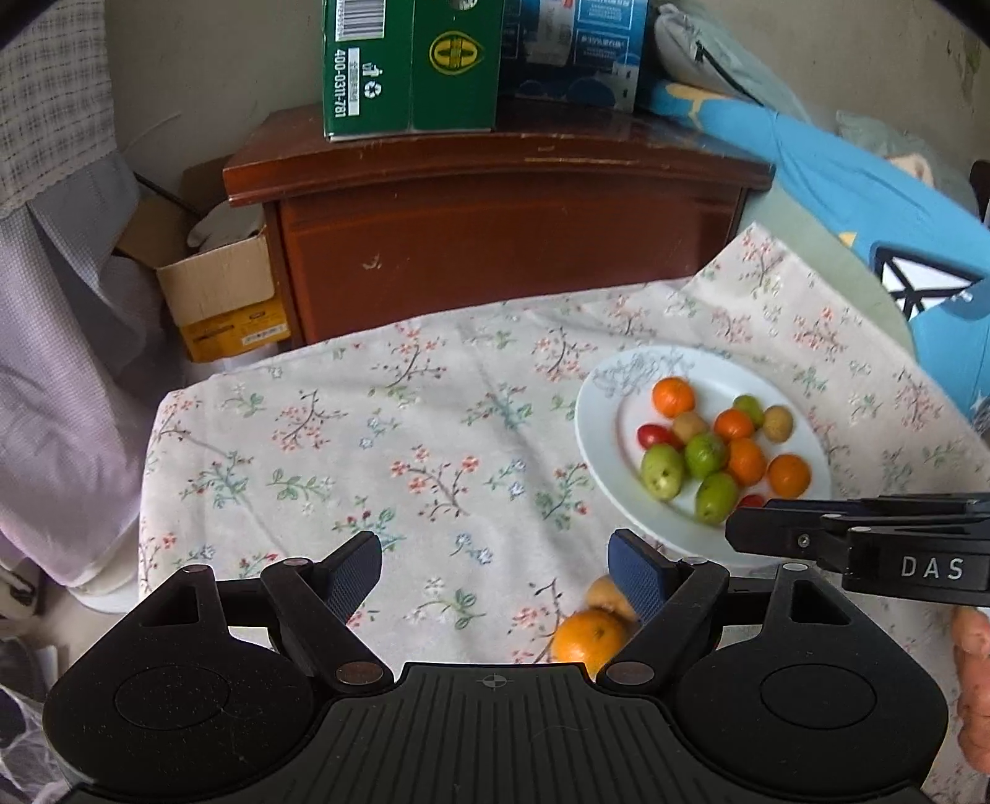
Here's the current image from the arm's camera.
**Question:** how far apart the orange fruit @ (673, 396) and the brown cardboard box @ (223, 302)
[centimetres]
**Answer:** Roughly 42.8 cm in a straight line.

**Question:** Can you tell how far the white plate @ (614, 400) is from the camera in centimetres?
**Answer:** Approximately 32.5 cm.

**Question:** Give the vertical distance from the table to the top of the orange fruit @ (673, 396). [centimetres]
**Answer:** It reaches 2.8 cm.

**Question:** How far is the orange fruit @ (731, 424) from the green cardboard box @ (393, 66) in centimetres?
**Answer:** Somewhere around 32.7 cm.

